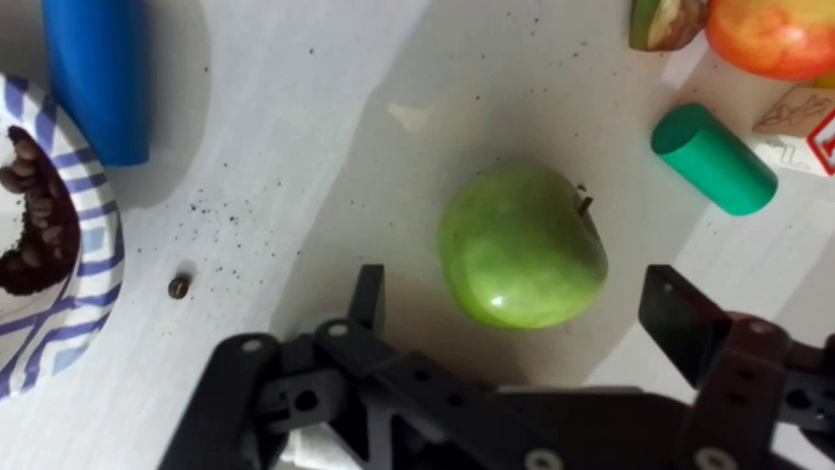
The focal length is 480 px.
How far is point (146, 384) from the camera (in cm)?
23.3
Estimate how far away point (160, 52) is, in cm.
18.7
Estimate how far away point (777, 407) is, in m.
0.084
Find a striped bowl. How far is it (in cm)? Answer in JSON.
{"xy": [98, 215], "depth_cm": 16.9}
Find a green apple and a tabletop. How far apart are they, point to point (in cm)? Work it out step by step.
Green apple: at (522, 244), depth ≈ 19.0 cm
Tabletop: at (293, 98), depth ≈ 20.1 cm
Gap across the image ≈ 11.2 cm
Depth gap = 20.1 - 19.0 = 1.1 cm
Distance = √(gap across the image² + depth gap²) = √(11.2² + 1.1²) = 11.3 cm
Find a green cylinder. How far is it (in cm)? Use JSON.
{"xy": [714, 160], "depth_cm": 22.1}
